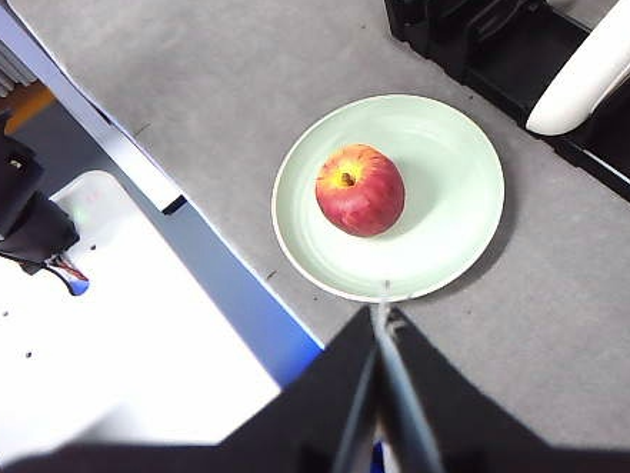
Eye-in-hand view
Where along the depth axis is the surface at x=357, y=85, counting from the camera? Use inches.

Roughly 24.7 inches from the viewpoint.

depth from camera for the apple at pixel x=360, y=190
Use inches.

It's about 19.8 inches away.

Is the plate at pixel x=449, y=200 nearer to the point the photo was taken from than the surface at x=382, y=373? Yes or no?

No

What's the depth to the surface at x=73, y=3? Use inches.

30.2 inches from the camera.

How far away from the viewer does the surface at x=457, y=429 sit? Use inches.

Estimated at 3.3 inches.

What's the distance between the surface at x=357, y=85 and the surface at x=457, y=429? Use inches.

Roughly 22.5 inches in a straight line.

